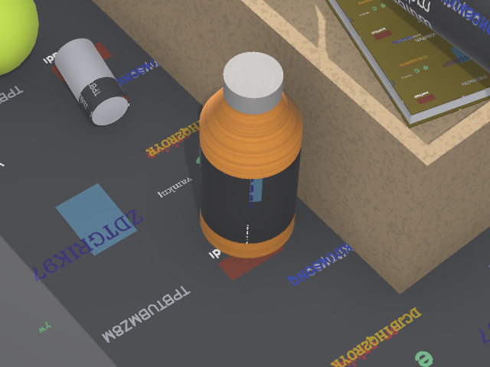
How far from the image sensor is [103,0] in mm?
902

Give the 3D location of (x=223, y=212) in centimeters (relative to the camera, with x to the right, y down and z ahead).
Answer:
(-1.2, 1.5, 77.6)

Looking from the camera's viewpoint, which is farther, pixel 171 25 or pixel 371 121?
pixel 171 25

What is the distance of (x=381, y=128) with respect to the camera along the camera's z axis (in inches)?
28.07

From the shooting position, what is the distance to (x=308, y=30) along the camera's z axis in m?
0.901

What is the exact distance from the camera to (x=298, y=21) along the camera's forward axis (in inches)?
35.66

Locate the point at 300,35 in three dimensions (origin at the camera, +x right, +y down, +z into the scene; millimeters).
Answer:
(29, -76, 744)

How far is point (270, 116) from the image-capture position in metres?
0.726

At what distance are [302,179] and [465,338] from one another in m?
0.127

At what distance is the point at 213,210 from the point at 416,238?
11.1 cm

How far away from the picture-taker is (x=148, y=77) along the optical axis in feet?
2.889

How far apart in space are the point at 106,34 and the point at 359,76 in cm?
16.0

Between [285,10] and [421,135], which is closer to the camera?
[421,135]

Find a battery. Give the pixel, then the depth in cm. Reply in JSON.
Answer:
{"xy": [92, 82], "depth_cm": 84.5}

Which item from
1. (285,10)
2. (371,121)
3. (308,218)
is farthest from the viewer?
(285,10)

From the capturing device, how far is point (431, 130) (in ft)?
2.815

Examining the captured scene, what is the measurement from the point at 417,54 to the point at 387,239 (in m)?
0.152

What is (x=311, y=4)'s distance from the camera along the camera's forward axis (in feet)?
3.000
